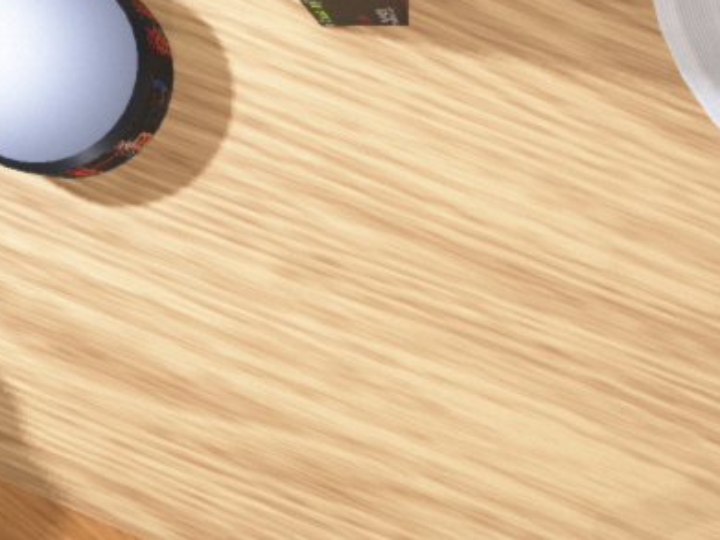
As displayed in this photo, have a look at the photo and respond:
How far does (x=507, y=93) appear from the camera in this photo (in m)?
0.42

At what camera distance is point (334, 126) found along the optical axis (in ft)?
1.43

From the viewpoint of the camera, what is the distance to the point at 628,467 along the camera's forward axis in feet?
1.37

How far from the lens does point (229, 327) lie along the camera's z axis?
1.453 feet

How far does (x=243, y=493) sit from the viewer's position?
44.3cm
